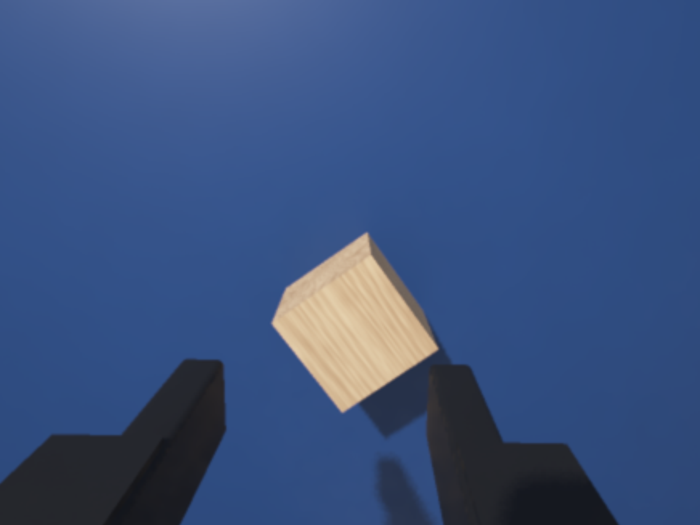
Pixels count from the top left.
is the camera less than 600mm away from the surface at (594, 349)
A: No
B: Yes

B

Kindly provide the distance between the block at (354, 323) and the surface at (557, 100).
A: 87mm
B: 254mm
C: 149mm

C

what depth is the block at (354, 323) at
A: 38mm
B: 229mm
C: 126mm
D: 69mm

B

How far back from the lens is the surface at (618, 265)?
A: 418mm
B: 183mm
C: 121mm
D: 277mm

D

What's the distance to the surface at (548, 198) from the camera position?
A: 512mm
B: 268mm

B

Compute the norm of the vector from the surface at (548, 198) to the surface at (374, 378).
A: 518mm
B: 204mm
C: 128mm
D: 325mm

C

